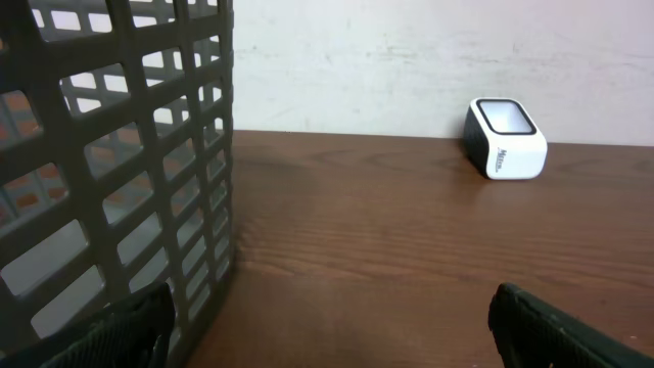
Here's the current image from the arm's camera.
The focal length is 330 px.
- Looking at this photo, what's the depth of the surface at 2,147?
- 3.7 inches
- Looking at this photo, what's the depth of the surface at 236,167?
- 19.8 inches
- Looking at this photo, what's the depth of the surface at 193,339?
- 9.9 inches
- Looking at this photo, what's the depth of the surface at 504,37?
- 20.7 inches
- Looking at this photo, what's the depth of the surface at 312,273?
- 12.9 inches
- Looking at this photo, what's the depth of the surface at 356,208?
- 16.6 inches
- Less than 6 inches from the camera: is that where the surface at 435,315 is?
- no
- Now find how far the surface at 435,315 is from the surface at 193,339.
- 7.9 inches
